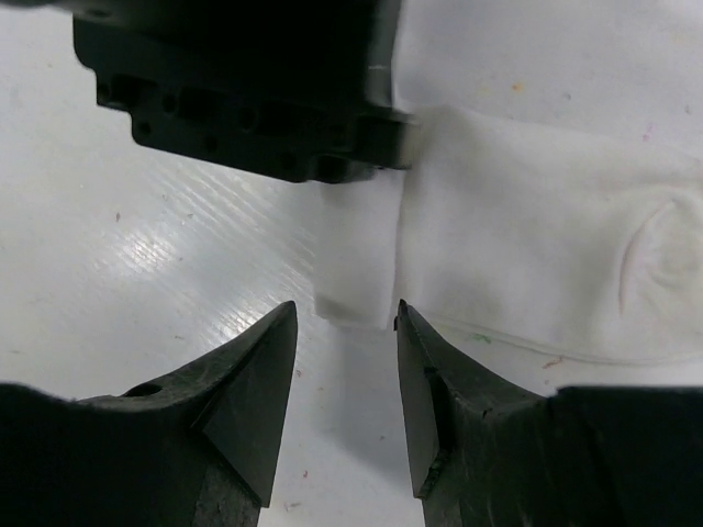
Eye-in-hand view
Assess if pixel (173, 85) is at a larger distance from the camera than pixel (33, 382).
No
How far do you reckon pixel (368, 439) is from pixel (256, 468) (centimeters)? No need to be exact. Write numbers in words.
Ten centimetres
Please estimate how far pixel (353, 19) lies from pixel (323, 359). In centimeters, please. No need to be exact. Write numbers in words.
Fourteen centimetres
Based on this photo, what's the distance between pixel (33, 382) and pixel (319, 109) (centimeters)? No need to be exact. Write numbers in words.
Twenty centimetres
